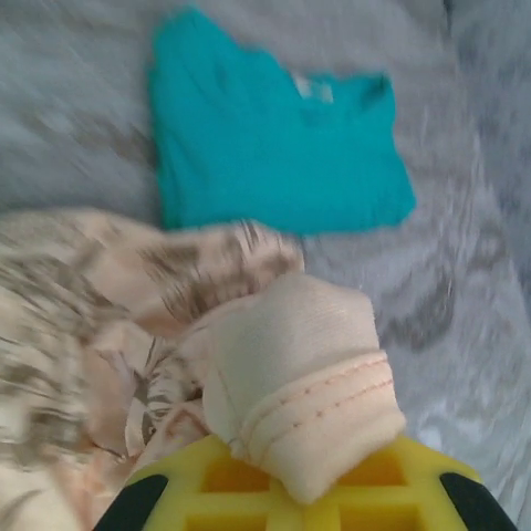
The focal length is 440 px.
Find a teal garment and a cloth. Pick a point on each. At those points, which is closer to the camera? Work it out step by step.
Teal garment: at (268, 146), depth ≈ 31.6 cm
Cloth: at (300, 398), depth ≈ 6.3 cm
Comparison: 6.3 < 31.6
Closer to the camera: cloth
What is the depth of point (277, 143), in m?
0.320
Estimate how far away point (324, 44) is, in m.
0.427
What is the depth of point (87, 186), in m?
0.278
